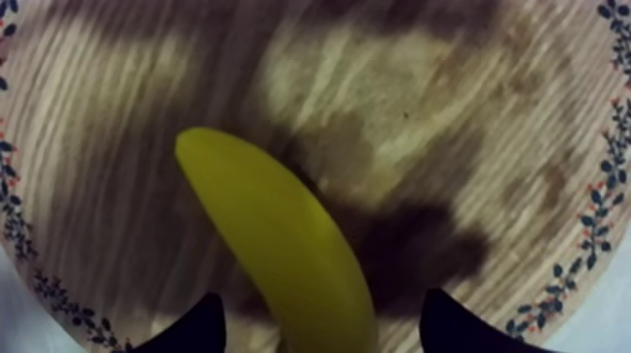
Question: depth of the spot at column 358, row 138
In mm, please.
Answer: Relative to the camera, the spot at column 358, row 138 sits at a depth of 129 mm.

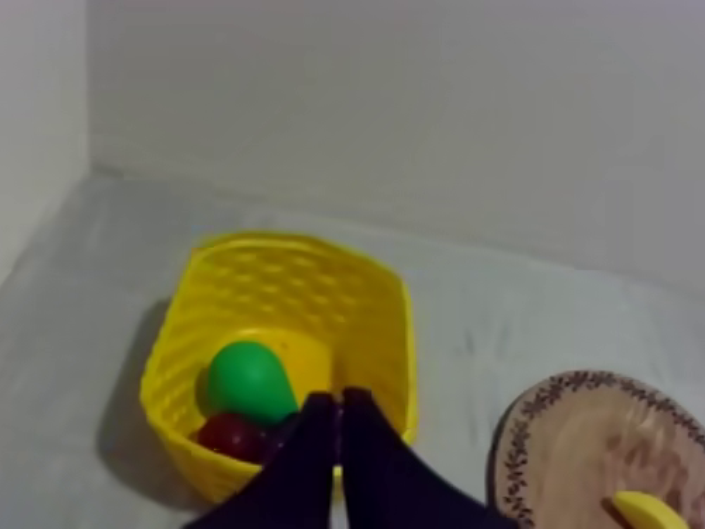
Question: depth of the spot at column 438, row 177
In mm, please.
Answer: Relative to the camera, the spot at column 438, row 177 sits at a depth of 662 mm.

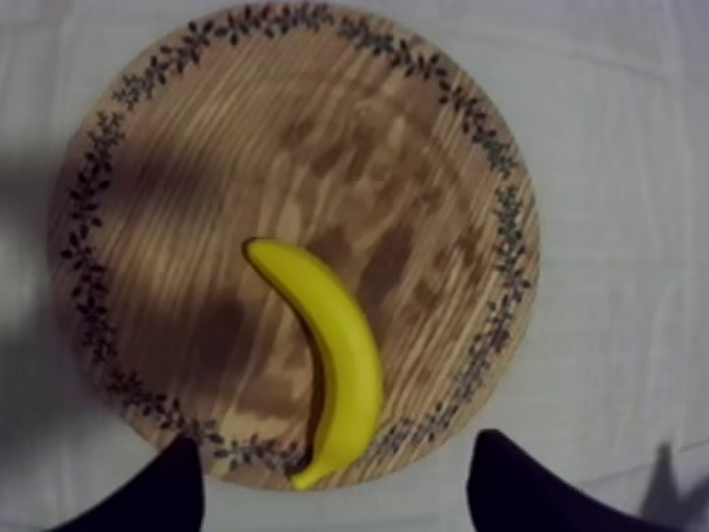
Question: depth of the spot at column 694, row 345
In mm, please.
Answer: Relative to the camera, the spot at column 694, row 345 sits at a depth of 443 mm.

